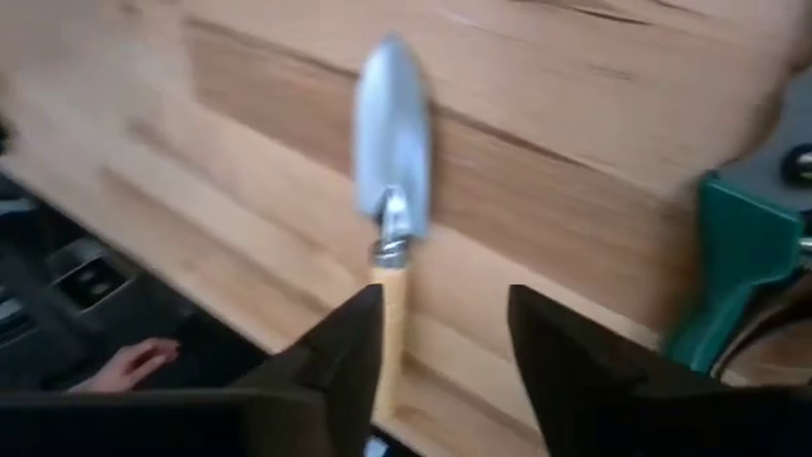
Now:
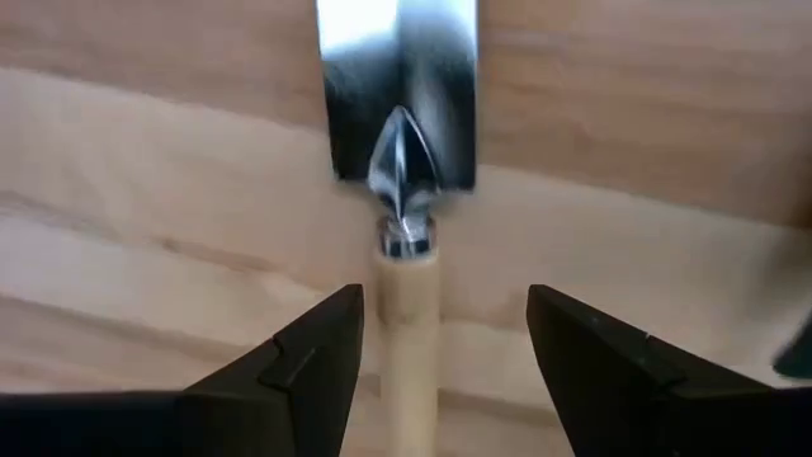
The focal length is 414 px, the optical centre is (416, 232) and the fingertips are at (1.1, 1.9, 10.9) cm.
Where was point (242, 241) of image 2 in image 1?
[309, 228]
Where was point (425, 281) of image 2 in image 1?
[398, 284]
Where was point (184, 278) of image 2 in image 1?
[277, 239]
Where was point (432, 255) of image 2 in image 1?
[404, 269]
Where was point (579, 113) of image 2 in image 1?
[493, 209]
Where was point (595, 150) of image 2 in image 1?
[502, 233]
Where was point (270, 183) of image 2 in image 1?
[324, 201]
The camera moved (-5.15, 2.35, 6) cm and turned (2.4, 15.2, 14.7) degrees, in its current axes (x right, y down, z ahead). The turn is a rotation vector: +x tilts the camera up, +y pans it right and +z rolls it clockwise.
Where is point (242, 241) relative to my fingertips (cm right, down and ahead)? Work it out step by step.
Match in image 1: (309, 228)
Lens distortion: small
Without the rotation = (309, 228) rotated by (-2.4, -15.2, -14.7) degrees = (186, 291)
Shift in x = 186 - 242 = -56 px
Pixels from centre = 186 - 416 = -230 px
Depth = (focal length * move right - pixels from centre * move ahead) / shift = (414 * (-5.15) - (-230) * 6) / (-56) = (-2132.1 - (-1380)) / (-56) = -752.1 / (-56) = 13.4 cm
Right of the camera = (x - centre x) * depth / focal length = (242 - 416) * 13.4 / 414 = -5.6 cm
Down from the camera = (y - centre y) * depth / focal length = (241 - 232) * 13.4 / 414 = 0.3 cm
From the fingertips = (right, down, depth) - fingertips = (-5.6, 0.3, 13.4) - (1.1, 1.9, 10.9) = (-6.7, -1.6, 2.5) cm
If I closed now, would that point be between the fingertips? no
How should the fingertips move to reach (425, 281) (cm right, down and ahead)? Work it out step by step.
Match in image 1: (398, 284)
Lens distortion: small
Without the rotation = (398, 284) rotated by (-2.4, -15.2, -14.7) degrees = (302, 322)
Shift in x = 302 - 425 = -123 px
Pixels from centre = 302 - 416 = -114 px
Depth = (focal length * move right - pixels from centre * move ahead) / shift = (414 * (-5.15) - (-114) * 6) / (-123) = (-2132.1 - (-684)) / (-123) = -1448.1 / (-123) = 11.8 cm
Right of the camera = (x - centre x) * depth / focal length = (425 - 416) * 11.8 / 414 = 0.3 cm
Down from the camera = (y - centre y) * depth / focal length = (281 - 232) * 11.8 / 414 = 1.4 cm
From the fingertips = (right, down, depth) - fingertips = (0.3, 1.4, 11.8) - (1.1, 1.9, 10.9) = (-0.8, -0.5, 0.9) cm
If I closed now, would that point be between the fingertips? maybe
